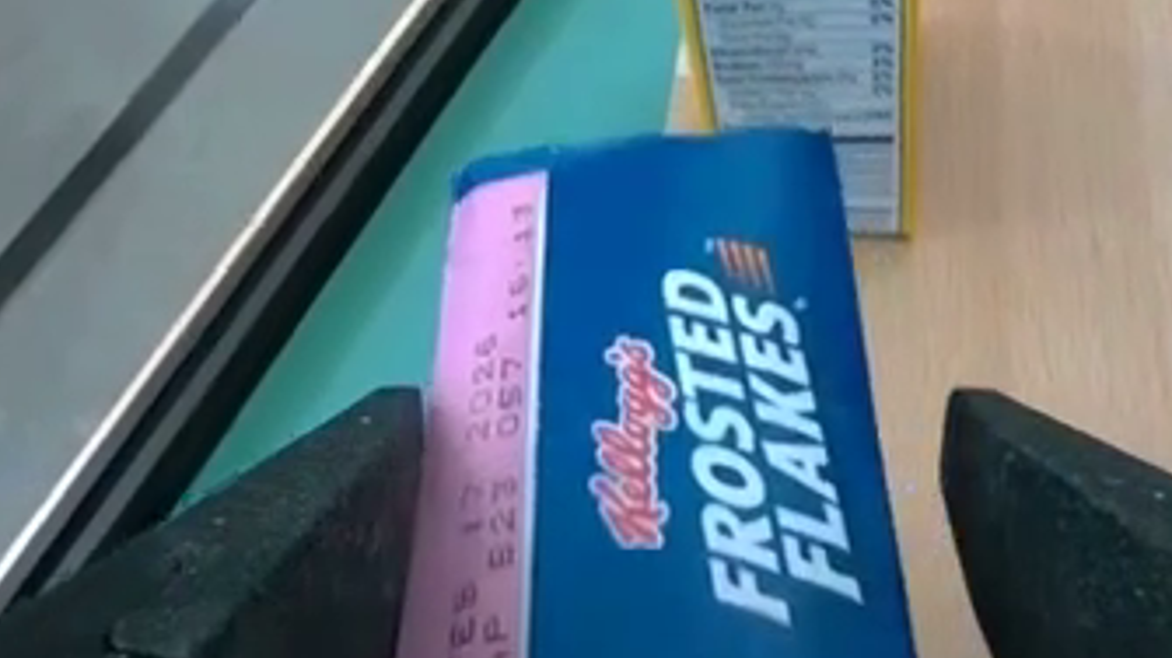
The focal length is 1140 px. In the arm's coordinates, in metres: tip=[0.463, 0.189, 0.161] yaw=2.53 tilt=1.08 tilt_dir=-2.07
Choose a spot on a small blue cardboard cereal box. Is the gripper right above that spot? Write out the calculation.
Small blue cardboard cereal box: pixel (659, 526)
Spot straight below the gripper: (690, 437)
Gap right in the image ≈ -0.002 m
Gap up in the image ≈ -0.016 m
Image right, in the arm's axes = (cos(yaw), sin(yaw)) = (cos(2.53), sin(2.53)) = (-0.819, 0.574)
Image up, in the arm's axes = (-sin(yaw), cos(yaw)) = (-0.574, -0.819)
Move = gap right × image right + gap up × image up = -0.002 × (-0.819, 0.574) + (-0.016) × (-0.574, -0.819) = (0.011, 0.012) m
New position = tip + move = (0.463, 0.189) + (0.011, 0.012) = (0.474, 0.201) m
Distance to move = √(0.011² + 0.012²) = 0.016 m
Lined up (within 0.02 m)? 0.016 < 0.02, so yes
